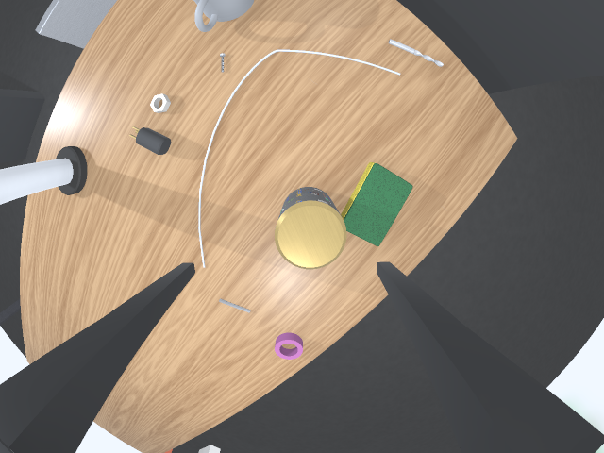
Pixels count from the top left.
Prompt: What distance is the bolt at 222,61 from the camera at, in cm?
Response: 29.5

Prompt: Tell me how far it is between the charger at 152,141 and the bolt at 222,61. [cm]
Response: 14.7

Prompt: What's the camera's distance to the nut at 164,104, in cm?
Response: 30.3

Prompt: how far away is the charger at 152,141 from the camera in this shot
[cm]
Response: 30.1

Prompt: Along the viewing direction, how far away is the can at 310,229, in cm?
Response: 25.5

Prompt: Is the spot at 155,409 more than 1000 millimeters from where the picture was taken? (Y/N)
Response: N.

